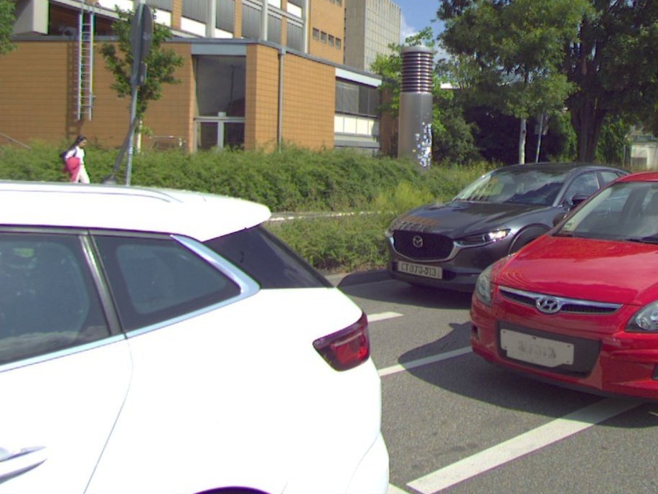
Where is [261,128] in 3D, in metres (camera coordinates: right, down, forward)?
(-2.34, -4.00, 24.86)

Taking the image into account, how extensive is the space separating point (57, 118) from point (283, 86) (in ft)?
27.6

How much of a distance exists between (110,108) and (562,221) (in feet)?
75.3

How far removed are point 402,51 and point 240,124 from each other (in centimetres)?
1095

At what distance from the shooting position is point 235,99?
93.3 feet

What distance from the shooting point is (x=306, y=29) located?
55.0 metres

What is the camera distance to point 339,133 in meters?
31.1

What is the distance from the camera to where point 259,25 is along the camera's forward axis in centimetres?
4870

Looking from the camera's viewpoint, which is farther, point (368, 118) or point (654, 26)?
point (368, 118)

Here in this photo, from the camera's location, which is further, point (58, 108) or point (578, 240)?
point (58, 108)

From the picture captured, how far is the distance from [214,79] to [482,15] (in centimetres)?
1643

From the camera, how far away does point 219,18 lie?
1730 inches

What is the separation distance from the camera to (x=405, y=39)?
23786mm

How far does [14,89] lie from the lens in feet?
88.6

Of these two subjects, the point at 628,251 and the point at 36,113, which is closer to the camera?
the point at 628,251

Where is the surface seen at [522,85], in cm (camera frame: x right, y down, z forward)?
(363, -289, 1292)

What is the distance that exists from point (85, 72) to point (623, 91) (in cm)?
2206

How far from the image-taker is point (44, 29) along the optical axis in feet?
101

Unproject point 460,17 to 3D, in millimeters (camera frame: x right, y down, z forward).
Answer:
(2402, -4020, 12549)

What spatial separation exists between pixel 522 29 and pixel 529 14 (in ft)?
1.55

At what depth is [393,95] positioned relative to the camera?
23299mm

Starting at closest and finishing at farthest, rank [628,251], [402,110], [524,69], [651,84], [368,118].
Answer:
[628,251]
[524,69]
[402,110]
[651,84]
[368,118]

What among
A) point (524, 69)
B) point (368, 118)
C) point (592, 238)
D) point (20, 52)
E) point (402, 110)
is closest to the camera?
point (592, 238)
